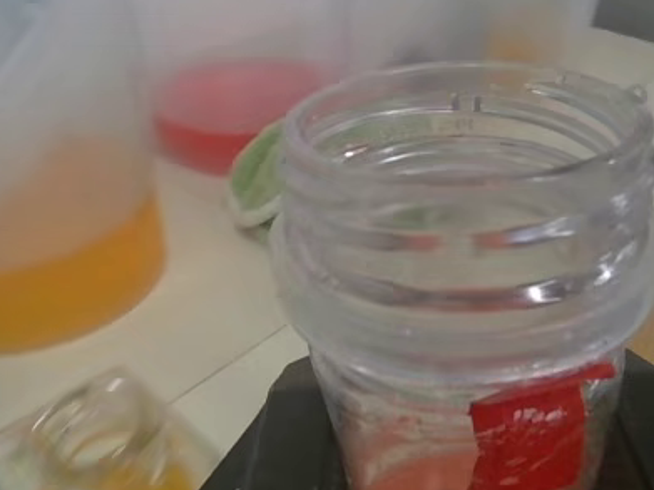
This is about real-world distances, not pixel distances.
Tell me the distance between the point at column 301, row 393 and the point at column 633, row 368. They're about 36 mm apart.
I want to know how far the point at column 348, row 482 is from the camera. 68 mm, roughly.
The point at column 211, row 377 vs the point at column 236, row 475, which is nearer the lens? Looks like the point at column 236, row 475.
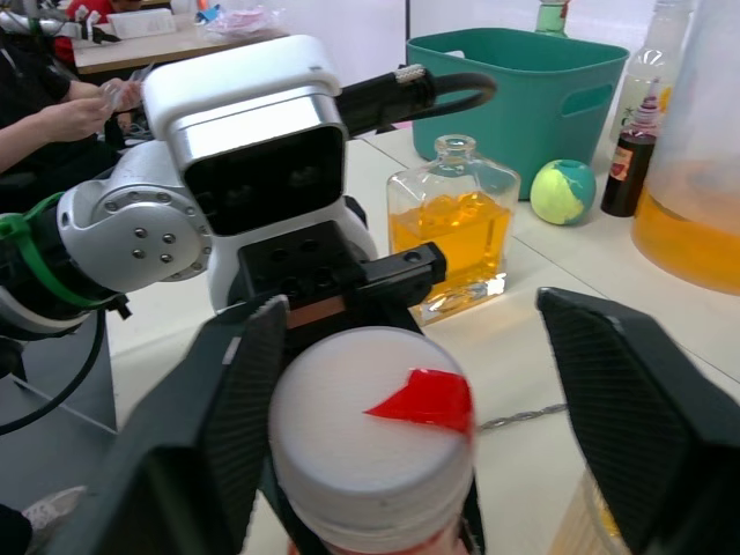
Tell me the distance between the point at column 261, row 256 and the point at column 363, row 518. They're about 85 mm apart.
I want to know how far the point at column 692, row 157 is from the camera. 370 mm, roughly.
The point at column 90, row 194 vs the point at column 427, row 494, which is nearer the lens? Looks like the point at column 427, row 494.
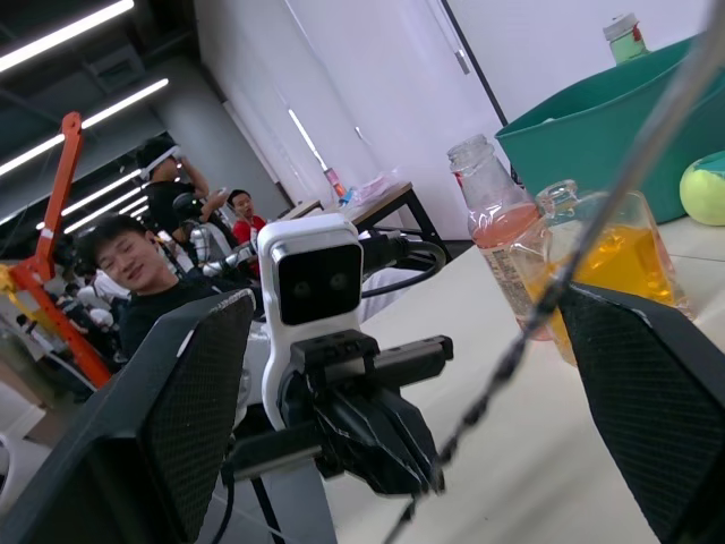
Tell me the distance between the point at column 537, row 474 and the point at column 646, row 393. They're about 256 mm apart.
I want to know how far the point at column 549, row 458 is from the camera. 295 mm, roughly.
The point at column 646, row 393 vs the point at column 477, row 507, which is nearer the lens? Looks like the point at column 646, row 393.
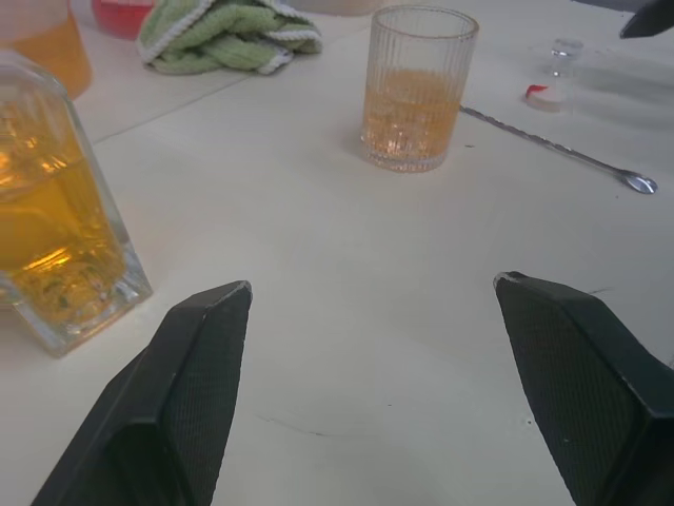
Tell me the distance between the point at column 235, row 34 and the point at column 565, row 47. They're about 336 mm apart.
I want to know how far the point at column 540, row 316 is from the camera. 81 mm, roughly.
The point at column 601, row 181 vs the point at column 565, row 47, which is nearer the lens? Looks like the point at column 601, row 181.
